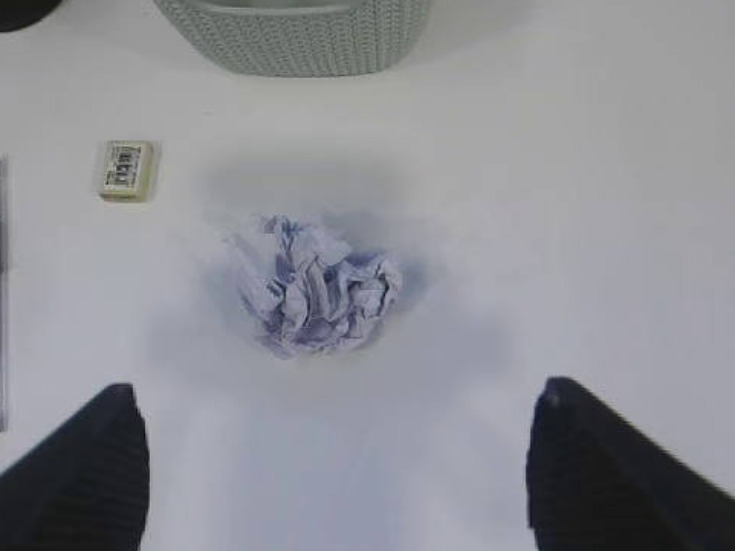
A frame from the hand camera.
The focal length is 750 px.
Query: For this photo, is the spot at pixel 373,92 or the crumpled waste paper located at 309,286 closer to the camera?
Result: the crumpled waste paper located at 309,286
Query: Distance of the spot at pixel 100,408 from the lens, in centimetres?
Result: around 10.5 centimetres
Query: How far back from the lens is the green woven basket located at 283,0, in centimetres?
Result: around 32.6 centimetres
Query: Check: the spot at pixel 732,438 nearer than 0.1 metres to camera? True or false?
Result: false
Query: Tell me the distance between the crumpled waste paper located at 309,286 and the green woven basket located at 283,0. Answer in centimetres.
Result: around 12.6 centimetres
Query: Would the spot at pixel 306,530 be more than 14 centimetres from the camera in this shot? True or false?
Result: true
